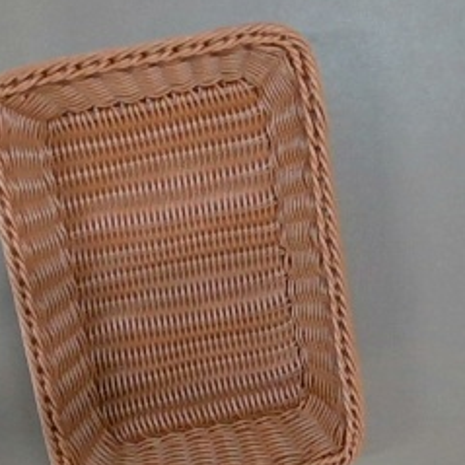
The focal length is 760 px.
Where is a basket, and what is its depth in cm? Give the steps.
Position in the image: (162, 179)
Edge pixels: (16, 299), (338, 241)
Size in the image = sqrt((338 - 16)^2 + (299 - 241)^2) = 327 px
Actual size ≈ 23.9 cm
Distance from the camera = focal length * actual size / size in the image = 760 * 23.9 / 327 = 55.5 cm
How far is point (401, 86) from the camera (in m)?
0.579
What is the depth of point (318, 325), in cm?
58.8
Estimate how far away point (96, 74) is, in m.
0.534
